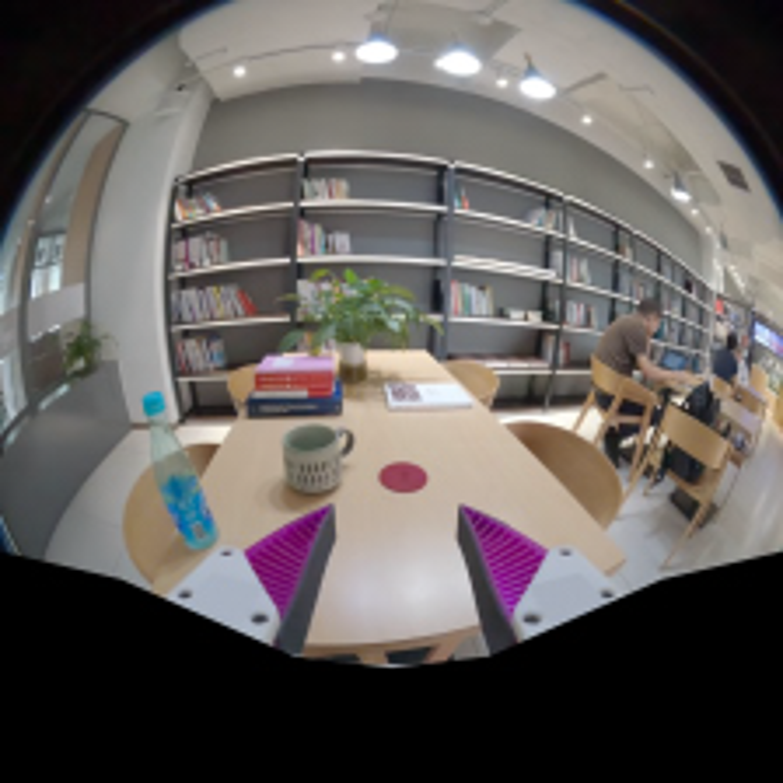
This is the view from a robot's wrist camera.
**is the dark green mug thinner than 5 in across
Write 1 for yes and 0 for no.**
1

**Which object lies further away from the lens, the wooden table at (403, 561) or the dark green mug?**
The dark green mug

**What's the z-distance of the potted plant from the camera?**
About 34.0 in

**What distance separates the red round coaster from the camera?**
About 20.9 in

**How long would a straight line from the wooden table to the dark green mug at (316, 456) be?**
About 8.0 in

